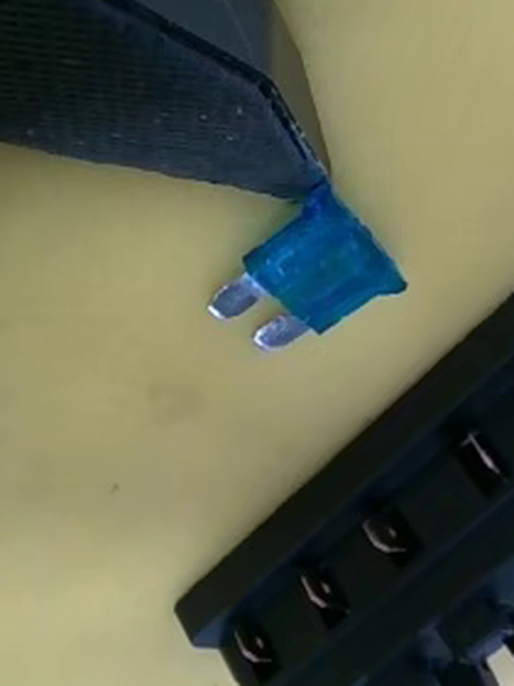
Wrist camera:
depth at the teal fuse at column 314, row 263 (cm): 10.7
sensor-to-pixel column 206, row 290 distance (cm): 10.7
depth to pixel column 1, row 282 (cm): 9.4
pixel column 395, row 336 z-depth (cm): 13.0
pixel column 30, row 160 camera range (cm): 8.6
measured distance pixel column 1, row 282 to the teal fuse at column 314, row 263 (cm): 3.3
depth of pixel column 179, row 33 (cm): 6.7
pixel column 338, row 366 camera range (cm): 12.9
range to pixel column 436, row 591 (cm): 13.9
